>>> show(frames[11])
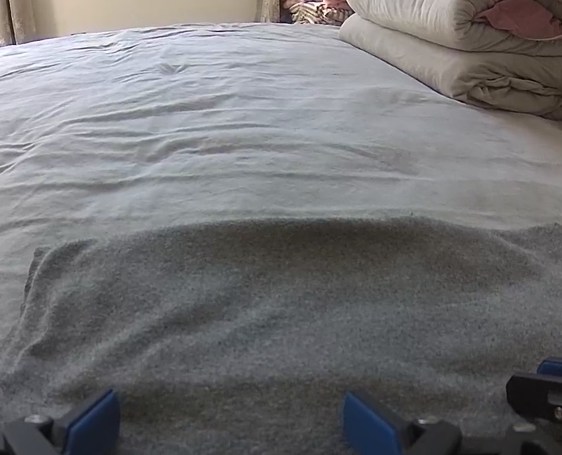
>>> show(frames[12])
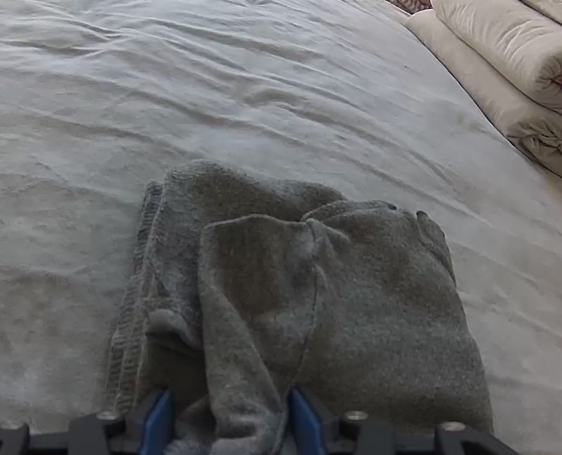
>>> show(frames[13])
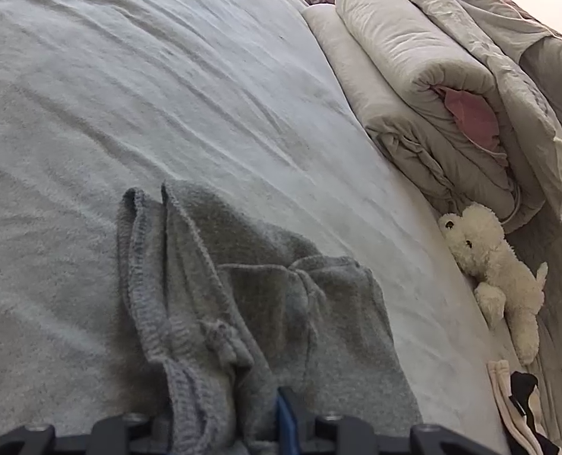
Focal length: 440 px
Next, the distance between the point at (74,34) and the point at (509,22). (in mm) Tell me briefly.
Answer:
About 857 millimetres.
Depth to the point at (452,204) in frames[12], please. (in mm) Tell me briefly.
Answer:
388 millimetres.
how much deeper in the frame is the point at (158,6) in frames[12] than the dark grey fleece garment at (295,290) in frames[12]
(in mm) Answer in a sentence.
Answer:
I'd say 298 millimetres.
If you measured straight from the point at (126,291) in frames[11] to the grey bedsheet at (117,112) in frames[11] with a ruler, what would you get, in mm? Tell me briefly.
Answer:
Best guess: 351 millimetres.
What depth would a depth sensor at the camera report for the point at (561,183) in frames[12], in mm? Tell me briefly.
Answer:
About 669 millimetres.
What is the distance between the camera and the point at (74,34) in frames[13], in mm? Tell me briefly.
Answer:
Maybe 244 millimetres.
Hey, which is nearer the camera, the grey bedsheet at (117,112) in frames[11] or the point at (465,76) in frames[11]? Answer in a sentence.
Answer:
The nearer one is the grey bedsheet at (117,112) in frames[11].
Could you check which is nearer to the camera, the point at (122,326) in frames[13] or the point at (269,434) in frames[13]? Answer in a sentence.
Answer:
The closer one is the point at (269,434) in frames[13].
